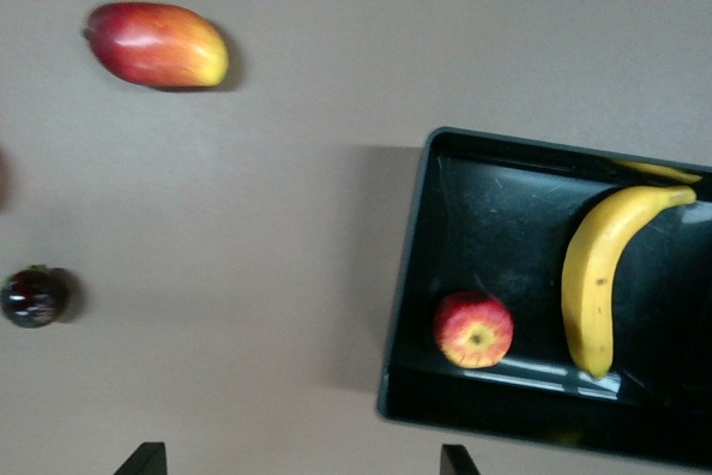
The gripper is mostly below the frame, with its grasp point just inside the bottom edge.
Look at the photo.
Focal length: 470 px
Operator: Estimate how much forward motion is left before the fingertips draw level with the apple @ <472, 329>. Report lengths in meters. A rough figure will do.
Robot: 0.25 meters
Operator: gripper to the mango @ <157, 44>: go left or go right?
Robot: left
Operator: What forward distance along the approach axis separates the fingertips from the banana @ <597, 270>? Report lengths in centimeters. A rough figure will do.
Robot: 25 centimeters
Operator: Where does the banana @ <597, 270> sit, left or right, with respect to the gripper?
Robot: right
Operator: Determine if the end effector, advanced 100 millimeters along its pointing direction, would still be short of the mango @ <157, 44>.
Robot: yes
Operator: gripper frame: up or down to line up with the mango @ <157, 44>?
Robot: up
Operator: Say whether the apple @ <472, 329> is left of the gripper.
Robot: no
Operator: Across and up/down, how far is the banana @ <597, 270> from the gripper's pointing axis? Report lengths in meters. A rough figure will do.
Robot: right: 0.25 meters, up: 0.06 meters
